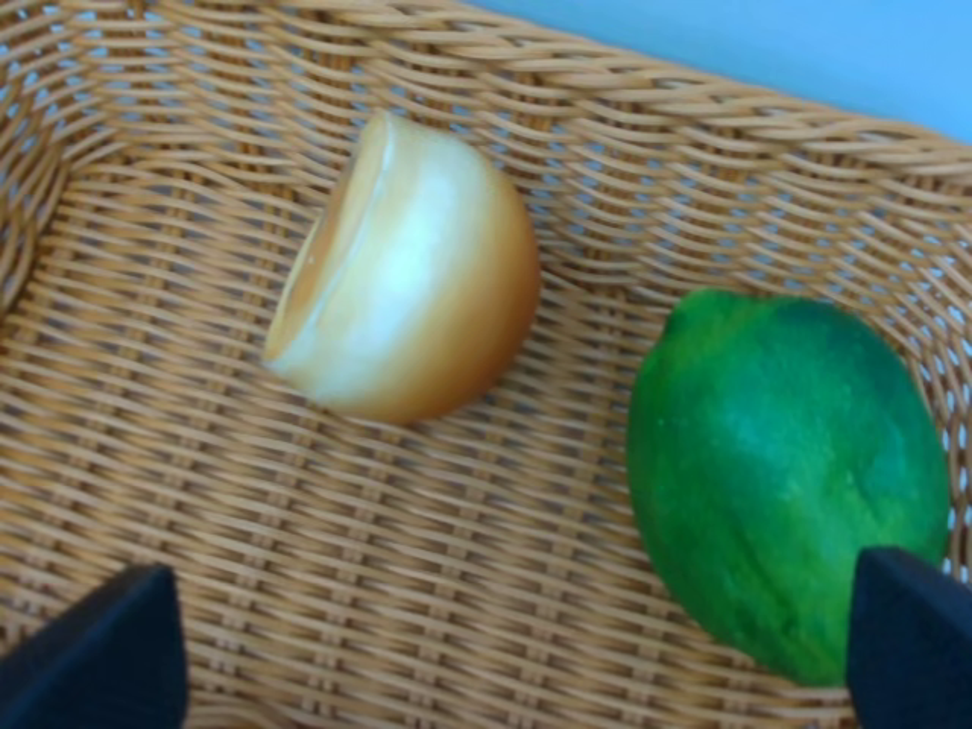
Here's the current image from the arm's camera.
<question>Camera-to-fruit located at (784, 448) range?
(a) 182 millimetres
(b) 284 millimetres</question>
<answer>a</answer>
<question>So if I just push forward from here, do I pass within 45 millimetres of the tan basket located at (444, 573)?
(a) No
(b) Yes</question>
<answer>a</answer>
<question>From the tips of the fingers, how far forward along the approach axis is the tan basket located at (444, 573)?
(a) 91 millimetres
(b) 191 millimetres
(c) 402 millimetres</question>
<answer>a</answer>
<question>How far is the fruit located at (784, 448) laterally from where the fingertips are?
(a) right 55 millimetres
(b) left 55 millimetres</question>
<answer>a</answer>
